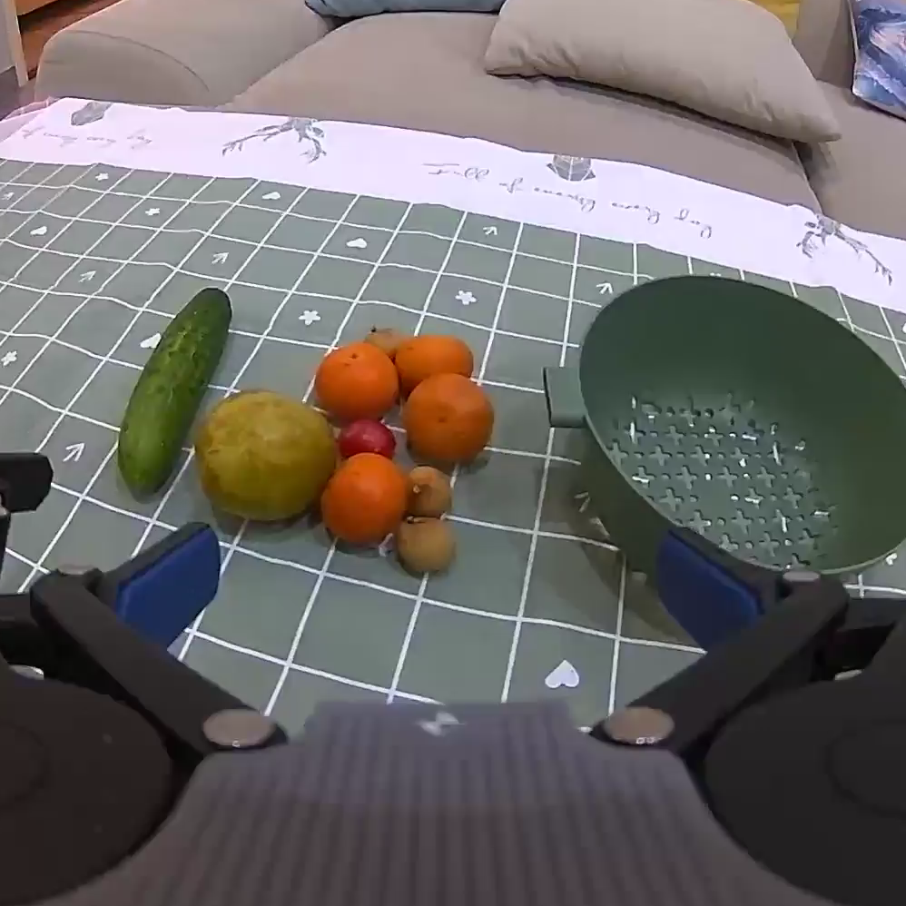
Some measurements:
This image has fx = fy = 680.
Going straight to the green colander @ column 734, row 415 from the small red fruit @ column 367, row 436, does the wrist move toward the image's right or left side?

right

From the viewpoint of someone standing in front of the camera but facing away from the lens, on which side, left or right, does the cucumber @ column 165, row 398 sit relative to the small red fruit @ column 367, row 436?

left

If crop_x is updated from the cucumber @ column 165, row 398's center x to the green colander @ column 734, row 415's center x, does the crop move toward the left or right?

right

